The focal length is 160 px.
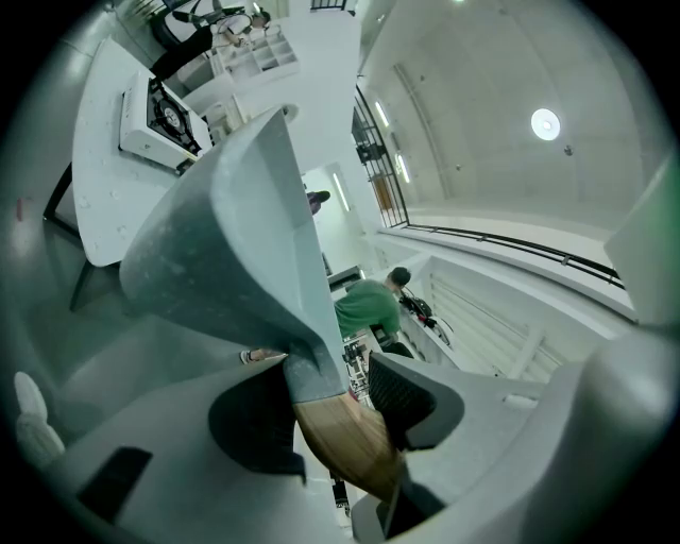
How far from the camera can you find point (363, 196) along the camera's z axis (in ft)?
12.941

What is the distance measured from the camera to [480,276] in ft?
4.503

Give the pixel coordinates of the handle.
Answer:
[346,446]

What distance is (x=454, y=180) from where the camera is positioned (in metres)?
3.537

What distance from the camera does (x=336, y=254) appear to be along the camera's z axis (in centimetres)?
514.0

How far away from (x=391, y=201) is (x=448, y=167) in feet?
6.466

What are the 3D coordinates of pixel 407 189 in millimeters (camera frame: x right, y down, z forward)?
(2281, -2834, 4737)

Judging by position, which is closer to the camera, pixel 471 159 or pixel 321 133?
pixel 321 133

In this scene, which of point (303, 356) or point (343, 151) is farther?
point (343, 151)

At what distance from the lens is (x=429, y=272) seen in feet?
7.271

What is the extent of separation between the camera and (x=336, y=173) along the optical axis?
408.2 cm

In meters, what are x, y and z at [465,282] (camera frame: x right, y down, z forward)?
(1.542, 0.090, 1.653)

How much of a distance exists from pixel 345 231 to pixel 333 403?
5050mm

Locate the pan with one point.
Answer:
(235, 244)

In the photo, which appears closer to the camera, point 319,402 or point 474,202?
point 319,402

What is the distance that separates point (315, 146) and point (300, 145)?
0.238 meters

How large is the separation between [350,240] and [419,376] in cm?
510.8

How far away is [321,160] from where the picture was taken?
230.5 cm

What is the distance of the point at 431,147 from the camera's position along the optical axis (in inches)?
139.75
